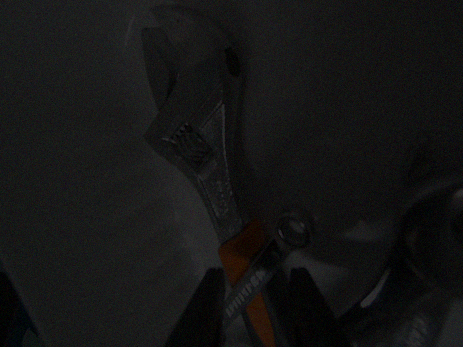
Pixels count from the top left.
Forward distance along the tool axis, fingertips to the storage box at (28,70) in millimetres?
Looks like 27 mm.
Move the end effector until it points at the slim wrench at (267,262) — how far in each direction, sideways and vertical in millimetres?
10 mm to the right and 4 mm up to line up with the slim wrench at (267,262).
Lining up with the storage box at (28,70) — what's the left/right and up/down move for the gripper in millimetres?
Slide 75 mm to the left and 68 mm up.
